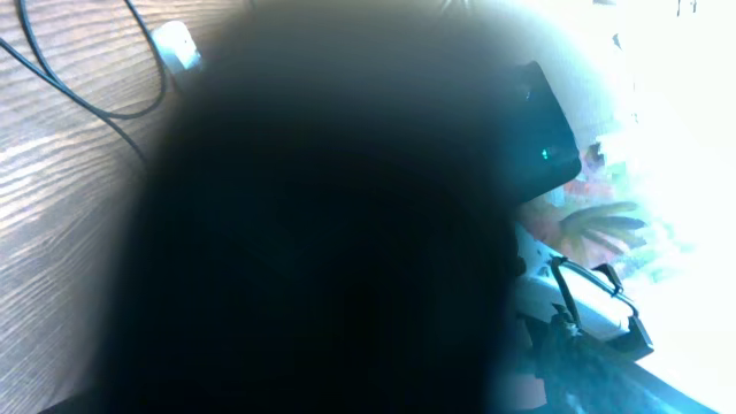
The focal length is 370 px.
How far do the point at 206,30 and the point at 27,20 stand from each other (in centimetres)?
30.7

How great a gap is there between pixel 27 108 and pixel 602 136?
0.982 m

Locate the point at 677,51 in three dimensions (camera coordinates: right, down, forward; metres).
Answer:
(0.635, -0.323, 0.760)

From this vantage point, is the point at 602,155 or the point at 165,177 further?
the point at 602,155

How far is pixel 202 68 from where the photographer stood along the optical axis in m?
0.545

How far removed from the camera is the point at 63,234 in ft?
1.044

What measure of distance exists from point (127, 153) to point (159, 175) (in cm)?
4.3

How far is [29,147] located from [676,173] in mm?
1145

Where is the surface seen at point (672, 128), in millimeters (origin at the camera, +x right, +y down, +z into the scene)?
(674, -178, 822)

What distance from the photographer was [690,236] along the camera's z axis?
0.923 meters

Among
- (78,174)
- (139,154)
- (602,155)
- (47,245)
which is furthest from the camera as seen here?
(602,155)

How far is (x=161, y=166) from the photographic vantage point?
443 millimetres

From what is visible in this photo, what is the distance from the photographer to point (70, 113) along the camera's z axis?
351mm

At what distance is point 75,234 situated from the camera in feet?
1.076

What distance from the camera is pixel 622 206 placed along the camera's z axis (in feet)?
2.997

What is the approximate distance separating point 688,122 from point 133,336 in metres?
1.082

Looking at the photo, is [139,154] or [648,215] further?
[648,215]

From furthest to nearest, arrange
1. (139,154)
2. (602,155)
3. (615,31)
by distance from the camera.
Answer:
(602,155)
(615,31)
(139,154)

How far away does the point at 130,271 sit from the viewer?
371 mm

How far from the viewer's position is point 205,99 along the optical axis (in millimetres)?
543

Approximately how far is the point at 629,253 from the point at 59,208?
1.154 m

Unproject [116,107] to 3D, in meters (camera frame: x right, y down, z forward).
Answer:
(-0.275, -0.110, 0.403)

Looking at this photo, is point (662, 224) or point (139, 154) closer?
point (139, 154)
